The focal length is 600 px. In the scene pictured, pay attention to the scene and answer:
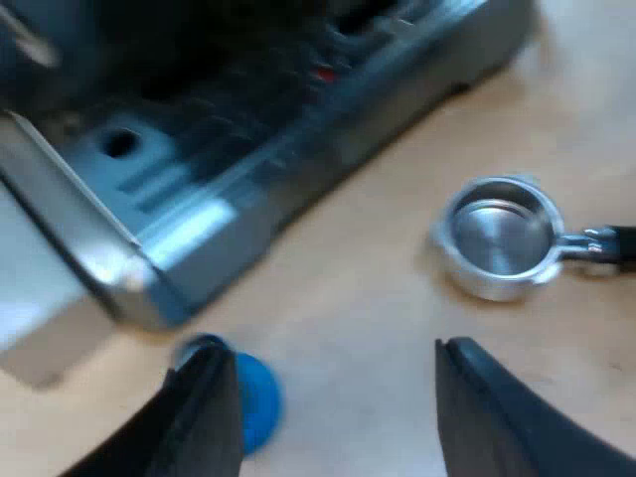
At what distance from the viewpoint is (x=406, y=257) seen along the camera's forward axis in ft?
1.12

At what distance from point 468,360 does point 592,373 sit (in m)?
0.24

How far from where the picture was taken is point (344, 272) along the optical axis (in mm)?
338

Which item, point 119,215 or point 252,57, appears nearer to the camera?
point 119,215

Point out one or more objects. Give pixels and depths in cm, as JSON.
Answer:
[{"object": "bench", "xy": [378, 298], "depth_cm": 33.0}, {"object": "blue tamper", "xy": [255, 397], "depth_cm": 28.7}]

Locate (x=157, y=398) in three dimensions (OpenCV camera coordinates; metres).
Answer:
(-0.026, 0.023, 0.094)

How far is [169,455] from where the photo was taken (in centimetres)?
7.9

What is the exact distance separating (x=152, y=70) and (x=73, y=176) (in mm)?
77

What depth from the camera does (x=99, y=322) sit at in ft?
0.99

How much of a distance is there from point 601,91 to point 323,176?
0.20 metres

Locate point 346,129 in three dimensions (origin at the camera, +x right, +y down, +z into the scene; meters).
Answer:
(0.011, -0.067, 0.324)

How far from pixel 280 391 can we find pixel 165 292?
76mm

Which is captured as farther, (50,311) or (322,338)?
(322,338)

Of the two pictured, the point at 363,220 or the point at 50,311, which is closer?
the point at 50,311

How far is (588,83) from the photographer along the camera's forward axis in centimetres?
40.2

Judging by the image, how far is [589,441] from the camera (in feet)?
0.26

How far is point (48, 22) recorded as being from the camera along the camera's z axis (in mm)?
300

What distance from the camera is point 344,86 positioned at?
32.8 centimetres
